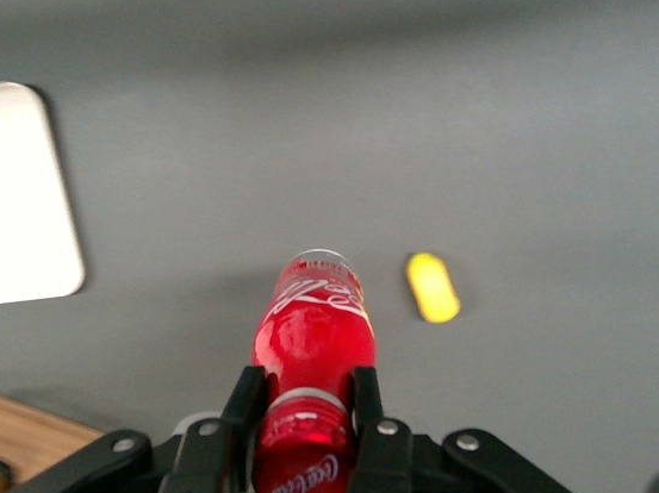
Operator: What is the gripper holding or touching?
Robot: The gripper has a red Coca-Cola container between its fingers.
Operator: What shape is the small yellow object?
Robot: A rounded oblong
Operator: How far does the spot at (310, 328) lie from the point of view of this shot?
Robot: approx. 6.1 in
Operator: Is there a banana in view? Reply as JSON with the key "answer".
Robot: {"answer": "no"}
